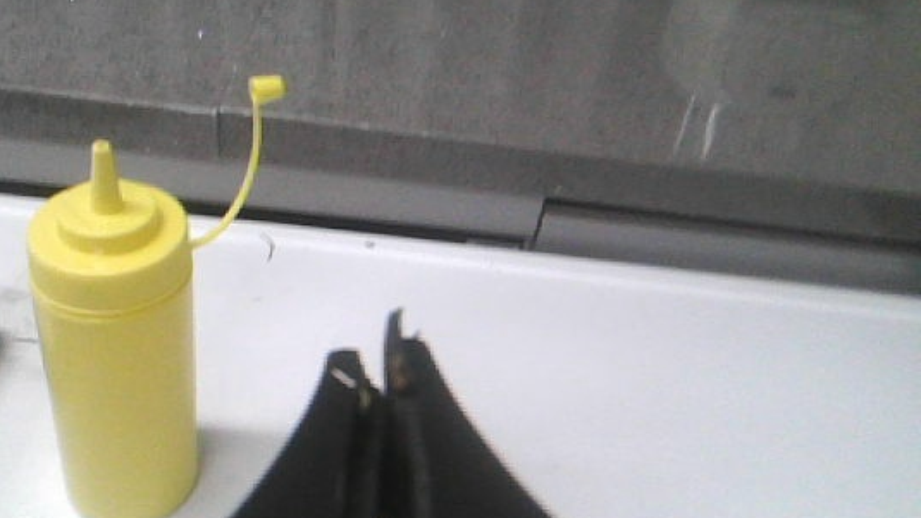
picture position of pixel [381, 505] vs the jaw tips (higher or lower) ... lower
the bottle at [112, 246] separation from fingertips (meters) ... 0.222
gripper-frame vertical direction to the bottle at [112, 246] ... down
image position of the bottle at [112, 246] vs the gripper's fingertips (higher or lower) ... higher
